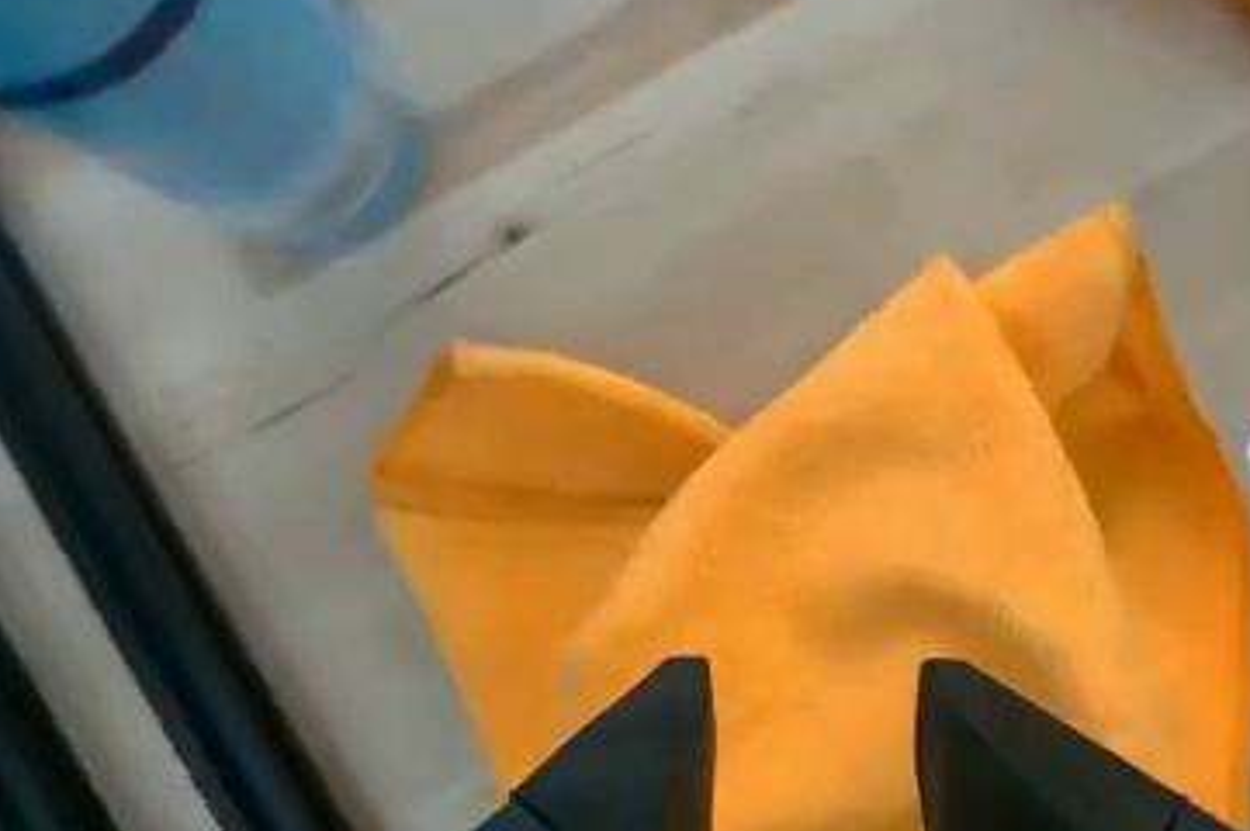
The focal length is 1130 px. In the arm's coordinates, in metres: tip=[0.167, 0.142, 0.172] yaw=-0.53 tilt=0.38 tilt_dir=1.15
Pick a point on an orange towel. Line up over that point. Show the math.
Orange towel: at (967, 507)
Where the gripper would land: (803, 628)
Gap right in the picture ≈ 0.033 m
Gap up in the picture ≈ 0.025 m
Picture right, in the arm's axes = (cos(yaw), sin(yaw)) = (cos(-0.53), sin(-0.53)) = (0.863, -0.506)
Picture up, in the arm's axes = (-sin(yaw), cos(yaw)) = (0.506, 0.863)
Move = gap right × picture right + gap up × picture up = 0.033 × (0.863, -0.506) + 0.025 × (0.506, 0.863) = (0.041, 0.005) m
New position = tip + move = (0.167, 0.142) + (0.041, 0.005) = (0.208, 0.147) m
Length of the move = √(0.041² + 0.005²) = 0.041 m
Lined up before the move (within 0.02 m)? 0.041 ≥ 0.02, so no
